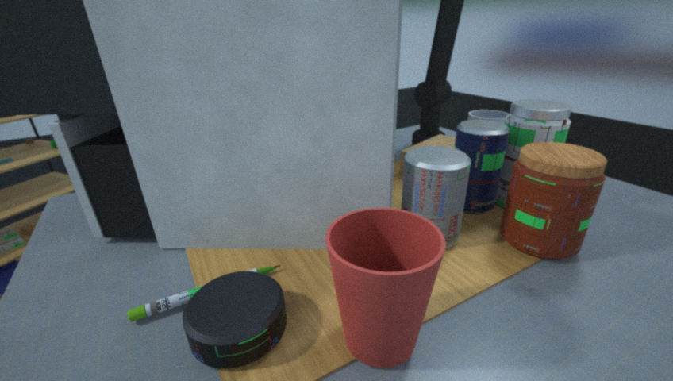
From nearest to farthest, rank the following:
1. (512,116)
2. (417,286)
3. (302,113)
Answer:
(417,286), (302,113), (512,116)

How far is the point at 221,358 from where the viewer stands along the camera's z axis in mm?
259

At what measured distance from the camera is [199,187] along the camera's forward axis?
38.2 centimetres

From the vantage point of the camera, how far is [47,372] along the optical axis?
0.27 metres

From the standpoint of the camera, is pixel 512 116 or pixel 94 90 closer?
pixel 94 90

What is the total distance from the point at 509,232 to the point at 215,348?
340 mm

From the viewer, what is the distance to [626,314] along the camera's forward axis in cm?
31.2

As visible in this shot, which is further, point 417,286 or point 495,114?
point 495,114

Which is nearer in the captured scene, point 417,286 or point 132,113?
point 417,286

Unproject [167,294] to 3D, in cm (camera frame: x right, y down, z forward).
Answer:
(-17.8, 11.0, 35.1)

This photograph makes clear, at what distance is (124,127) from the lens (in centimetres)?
35.4

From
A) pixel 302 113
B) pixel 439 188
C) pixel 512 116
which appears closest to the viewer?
pixel 302 113

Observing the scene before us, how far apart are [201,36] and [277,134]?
11.3 centimetres

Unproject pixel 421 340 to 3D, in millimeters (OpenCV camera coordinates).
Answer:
(74, 131, 292)

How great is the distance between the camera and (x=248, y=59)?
1.049 feet

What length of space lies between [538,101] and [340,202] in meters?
0.32

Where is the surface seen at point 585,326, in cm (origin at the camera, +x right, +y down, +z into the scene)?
(22.4, 12.3, 30.1)

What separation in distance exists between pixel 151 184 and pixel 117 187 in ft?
0.18

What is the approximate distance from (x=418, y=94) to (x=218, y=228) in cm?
49.2

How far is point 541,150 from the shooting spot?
0.37 meters

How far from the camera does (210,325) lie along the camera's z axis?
10.42 inches

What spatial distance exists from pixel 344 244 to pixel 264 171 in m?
0.14

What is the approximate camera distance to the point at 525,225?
1.238ft
